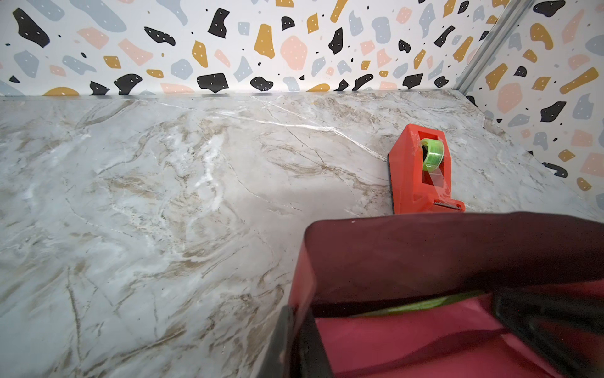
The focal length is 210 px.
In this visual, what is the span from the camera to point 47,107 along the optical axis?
339 millimetres

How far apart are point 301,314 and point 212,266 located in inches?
7.25

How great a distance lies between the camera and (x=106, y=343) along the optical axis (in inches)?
7.36

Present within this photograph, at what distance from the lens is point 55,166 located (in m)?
0.281

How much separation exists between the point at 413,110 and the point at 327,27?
251 mm

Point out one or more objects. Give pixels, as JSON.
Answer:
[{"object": "gift box", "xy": [425, 304]}]

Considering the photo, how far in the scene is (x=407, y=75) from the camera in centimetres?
54.6

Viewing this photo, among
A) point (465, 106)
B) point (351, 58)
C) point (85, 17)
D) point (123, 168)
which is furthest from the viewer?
point (465, 106)

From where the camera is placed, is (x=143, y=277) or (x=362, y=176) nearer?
(x=143, y=277)

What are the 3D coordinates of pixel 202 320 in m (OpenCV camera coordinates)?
(-0.093, 0.110, 0.206)

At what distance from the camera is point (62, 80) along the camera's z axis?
0.367 metres

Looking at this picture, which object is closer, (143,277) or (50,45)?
(143,277)

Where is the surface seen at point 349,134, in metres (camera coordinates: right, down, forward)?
(0.098, -0.115, 0.400)

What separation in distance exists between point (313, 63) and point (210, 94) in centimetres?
23.1

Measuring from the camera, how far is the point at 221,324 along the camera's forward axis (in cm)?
20.6

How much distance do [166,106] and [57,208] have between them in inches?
8.42

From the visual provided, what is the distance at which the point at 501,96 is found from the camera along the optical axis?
53.6 cm

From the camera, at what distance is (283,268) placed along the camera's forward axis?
0.244 meters
